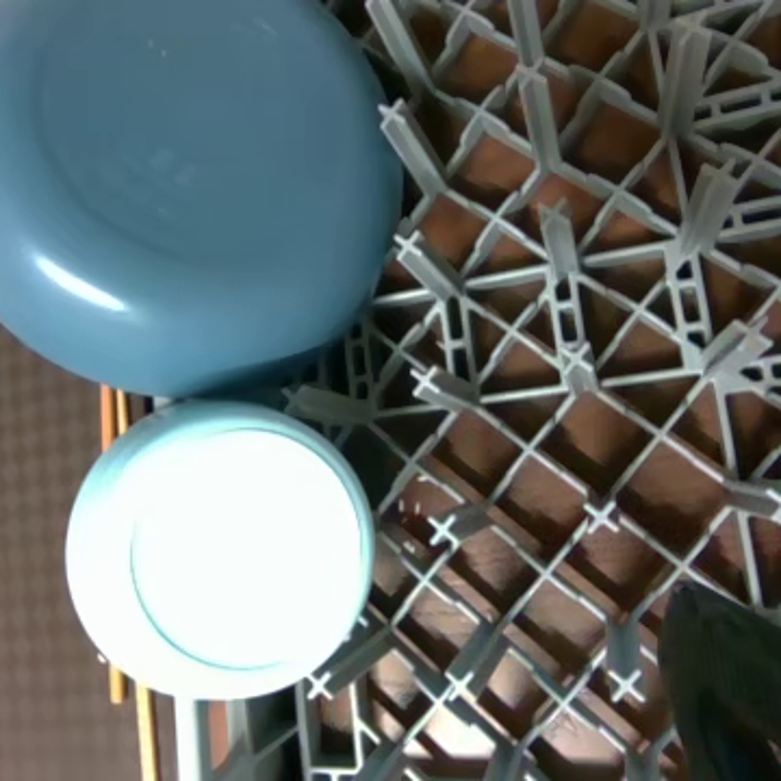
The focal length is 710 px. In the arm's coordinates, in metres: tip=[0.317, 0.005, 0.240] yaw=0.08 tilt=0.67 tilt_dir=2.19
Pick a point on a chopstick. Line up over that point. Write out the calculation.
Chopstick: pixel (146, 712)
Going straight down, the gripper lands at: (529, 530)
Gap right in the image ≈ -0.203 m
Gap up in the image ≈ -0.103 m
Image right, in the arm's axes = (cos(yaw), sin(yaw)) = (cos(0.08), sin(0.08)) = (0.997, 0.080)
Image up, in the arm's axes = (-sin(yaw), cos(yaw)) = (-0.080, 0.997)
Move = gap right × image right + gap up × image up = -0.203 × (0.997, 0.080) + (-0.103) × (-0.080, 0.997) = (-0.194, -0.119) m
Goal = tip + move = (0.317, 0.005) + (-0.194, -0.119) = (0.123, -0.114) m
Length of the move = √((-0.194)² + (-0.119)²) = 0.228 m
Lined up before the move (within 0.02 m)? 0.228 ≥ 0.02, so no
